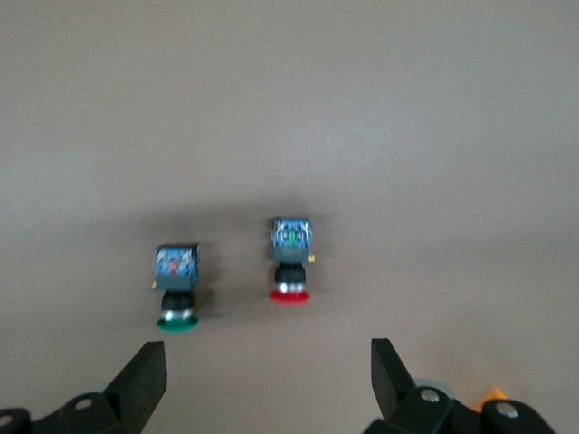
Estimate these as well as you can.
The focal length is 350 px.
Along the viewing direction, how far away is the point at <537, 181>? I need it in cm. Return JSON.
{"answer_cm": 33.2}
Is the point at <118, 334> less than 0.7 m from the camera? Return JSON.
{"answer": true}
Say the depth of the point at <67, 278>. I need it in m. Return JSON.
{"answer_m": 0.342}
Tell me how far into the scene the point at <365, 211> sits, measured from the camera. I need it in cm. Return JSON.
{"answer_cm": 33.6}
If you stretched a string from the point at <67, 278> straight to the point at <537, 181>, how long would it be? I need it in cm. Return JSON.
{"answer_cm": 46.7}
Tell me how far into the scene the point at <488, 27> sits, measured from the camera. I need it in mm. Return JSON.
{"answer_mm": 316}
